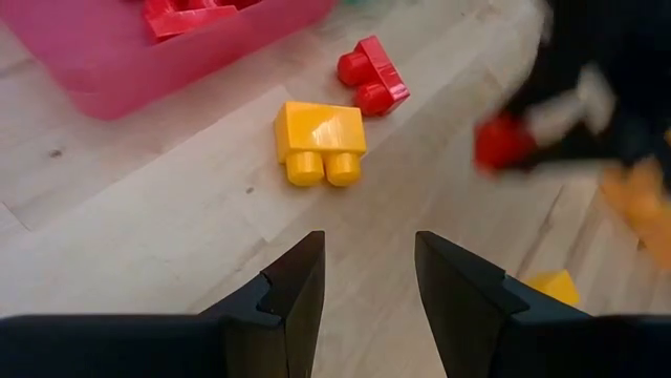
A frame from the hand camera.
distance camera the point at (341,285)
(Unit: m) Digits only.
0.262
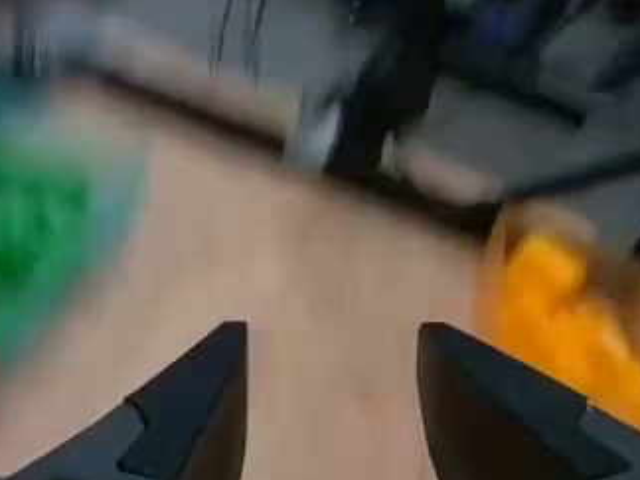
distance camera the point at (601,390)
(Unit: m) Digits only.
0.581
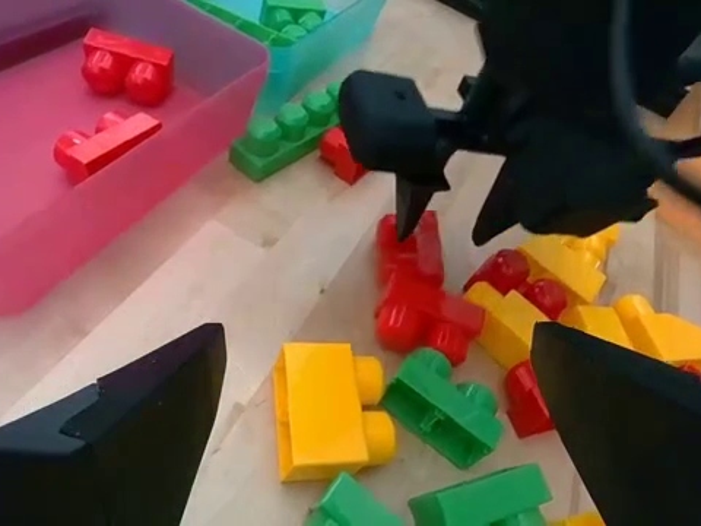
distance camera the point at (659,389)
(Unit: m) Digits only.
0.071
